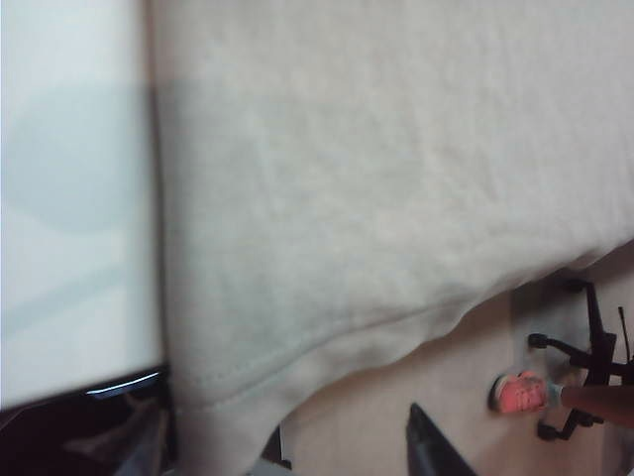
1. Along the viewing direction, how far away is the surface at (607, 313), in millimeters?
~1984 millimeters
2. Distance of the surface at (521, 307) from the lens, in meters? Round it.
~1.61 meters
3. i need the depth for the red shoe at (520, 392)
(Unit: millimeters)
~1531 millimeters
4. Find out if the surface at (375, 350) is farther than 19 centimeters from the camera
no
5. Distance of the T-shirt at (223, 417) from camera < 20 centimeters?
yes
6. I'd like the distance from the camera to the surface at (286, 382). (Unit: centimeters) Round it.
~10 centimeters
